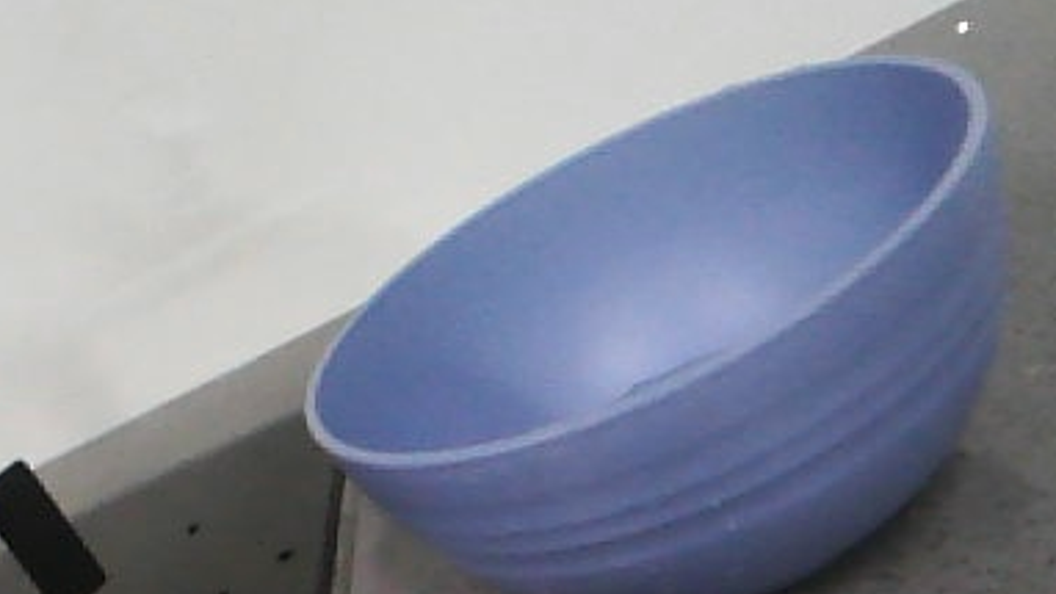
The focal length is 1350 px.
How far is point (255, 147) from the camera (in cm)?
57.3
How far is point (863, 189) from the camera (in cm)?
29.9
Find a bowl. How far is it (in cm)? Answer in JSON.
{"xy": [639, 283], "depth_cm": 34.2}
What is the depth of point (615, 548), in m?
0.247
